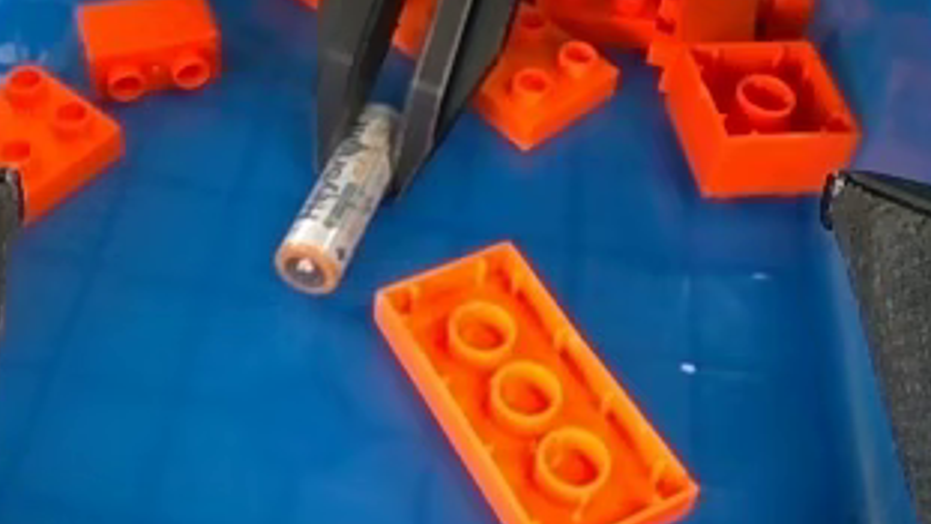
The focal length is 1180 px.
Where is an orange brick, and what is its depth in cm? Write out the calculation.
Position in the image: (546, 429)
Edge pixels: (455, 451), (600, 360)
Span in the image = sqrt((600 - 455)**2 + (451 - 360)**2) = 171 px
Actual span ~ 3.0 cm
Distance from the camera = focal length * actual span / span in the image = 1180 * 3.0 / 171 = 20.7 cm
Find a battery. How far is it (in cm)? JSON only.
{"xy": [312, 256], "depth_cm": 22.3}
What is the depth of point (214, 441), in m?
0.211
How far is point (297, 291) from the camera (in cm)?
23.3
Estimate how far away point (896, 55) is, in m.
0.230
